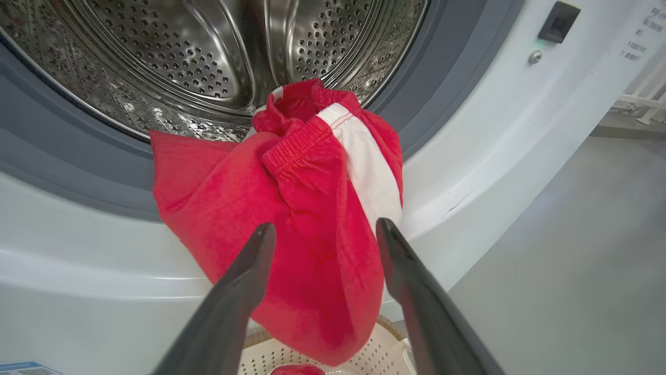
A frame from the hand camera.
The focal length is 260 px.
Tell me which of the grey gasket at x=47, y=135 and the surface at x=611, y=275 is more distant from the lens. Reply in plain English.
I'd go with the surface at x=611, y=275.
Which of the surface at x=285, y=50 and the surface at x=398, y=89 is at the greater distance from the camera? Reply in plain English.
Farther: the surface at x=285, y=50
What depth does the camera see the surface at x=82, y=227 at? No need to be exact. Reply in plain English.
Roughly 17 cm from the viewpoint.
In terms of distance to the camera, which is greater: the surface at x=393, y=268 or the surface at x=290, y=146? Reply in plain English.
The surface at x=290, y=146 lies farther out.
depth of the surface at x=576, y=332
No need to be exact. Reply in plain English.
Approximately 49 cm.
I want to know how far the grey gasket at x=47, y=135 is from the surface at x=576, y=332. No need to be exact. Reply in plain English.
approx 82 cm
